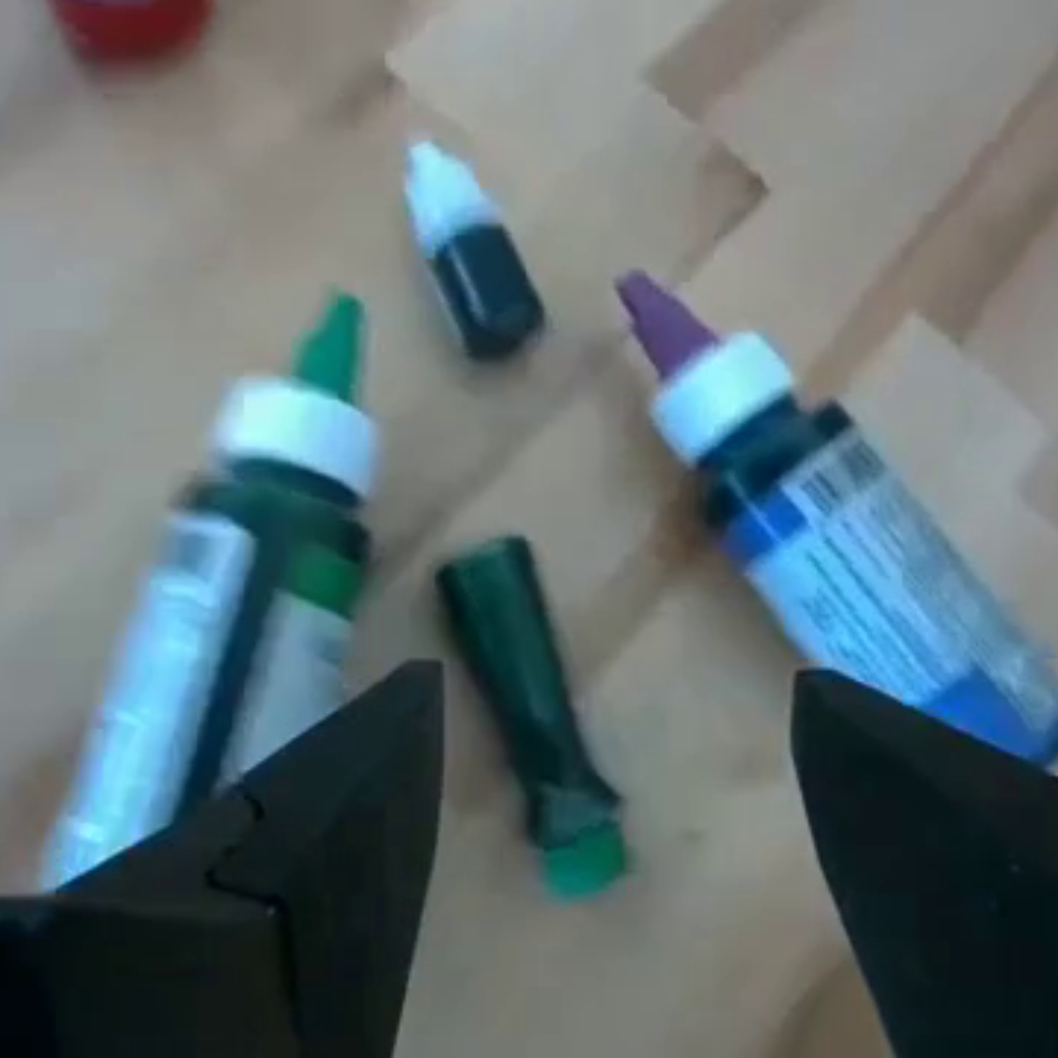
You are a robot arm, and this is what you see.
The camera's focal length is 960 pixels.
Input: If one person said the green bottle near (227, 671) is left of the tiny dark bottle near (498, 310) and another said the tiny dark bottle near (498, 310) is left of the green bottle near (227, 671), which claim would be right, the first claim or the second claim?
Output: The first claim.
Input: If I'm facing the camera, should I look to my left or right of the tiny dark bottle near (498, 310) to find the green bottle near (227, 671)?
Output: Right.
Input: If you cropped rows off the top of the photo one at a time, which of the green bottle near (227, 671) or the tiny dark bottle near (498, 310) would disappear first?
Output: The tiny dark bottle.
